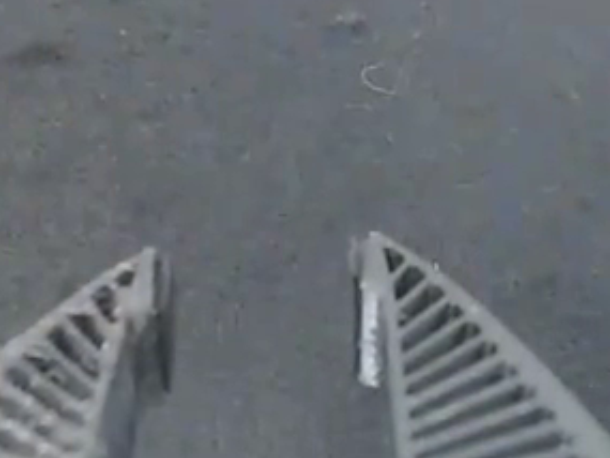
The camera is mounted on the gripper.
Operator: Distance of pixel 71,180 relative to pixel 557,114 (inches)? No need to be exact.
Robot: It's about 5 in.
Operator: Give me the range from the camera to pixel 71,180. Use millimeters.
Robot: 235 mm or so.
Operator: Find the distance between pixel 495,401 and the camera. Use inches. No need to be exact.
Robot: It's roughly 4 in from the lens.
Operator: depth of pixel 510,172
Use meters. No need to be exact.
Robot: That's 0.25 m.
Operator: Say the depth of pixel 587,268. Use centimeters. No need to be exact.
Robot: The camera is 24 cm from pixel 587,268.
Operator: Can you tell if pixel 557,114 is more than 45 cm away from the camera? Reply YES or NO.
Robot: NO
